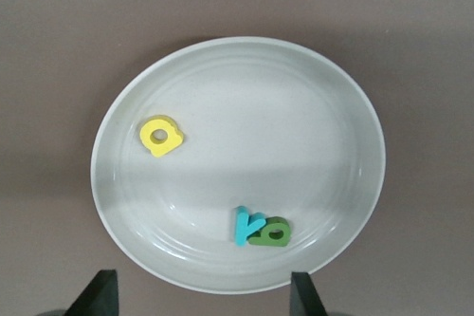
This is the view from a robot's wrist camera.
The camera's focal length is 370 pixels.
How far laterally do the gripper fingers have to travel to be aligned with the yellow looped letter seen at column 162, row 136? (Unit: inches)
1.4in to the left.
I want to touch the beige plate seen at column 248, row 103. How should I move, in my own frame? (Unit: inches)
0.9in to the right, then 3.2in up, then 3.6in forward.
Distance between end-effector fingertips and the dark green looped letter seen at column 272, row 232? (Unit: inches)
~5.4in.
i need the depth for the yellow looped letter seen at column 162, row 136
(Unit: inches)
~9.8in.
